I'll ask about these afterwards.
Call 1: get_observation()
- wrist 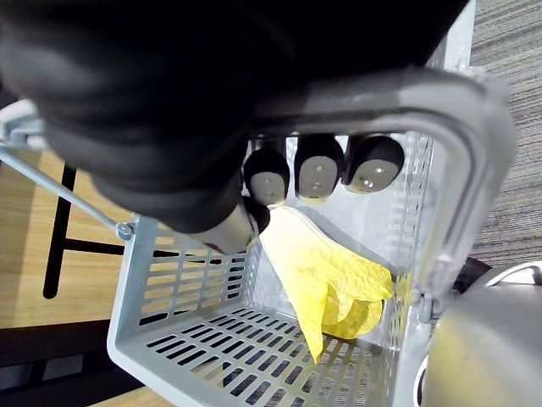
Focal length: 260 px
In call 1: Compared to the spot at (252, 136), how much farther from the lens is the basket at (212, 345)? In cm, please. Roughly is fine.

21 centimetres.

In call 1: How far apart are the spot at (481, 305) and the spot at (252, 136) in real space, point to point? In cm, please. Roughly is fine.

16 centimetres.

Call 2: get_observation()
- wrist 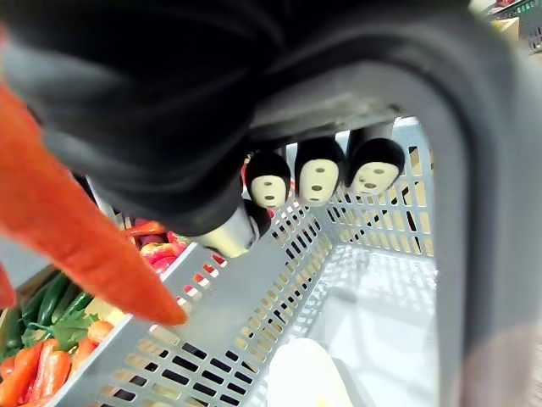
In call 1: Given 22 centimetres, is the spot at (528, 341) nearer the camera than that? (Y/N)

Y.

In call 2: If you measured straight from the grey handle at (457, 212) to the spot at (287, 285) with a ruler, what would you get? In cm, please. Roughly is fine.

27 centimetres.

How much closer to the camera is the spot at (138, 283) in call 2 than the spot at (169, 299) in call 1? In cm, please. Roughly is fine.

19 centimetres.

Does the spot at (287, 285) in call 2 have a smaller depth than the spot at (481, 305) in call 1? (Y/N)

N.

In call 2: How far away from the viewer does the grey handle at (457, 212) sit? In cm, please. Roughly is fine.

5 centimetres.

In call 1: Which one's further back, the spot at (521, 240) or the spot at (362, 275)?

The spot at (521, 240).

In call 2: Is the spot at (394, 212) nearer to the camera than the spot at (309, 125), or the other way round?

The spot at (309, 125).

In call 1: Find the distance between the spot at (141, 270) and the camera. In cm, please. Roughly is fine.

28 centimetres.

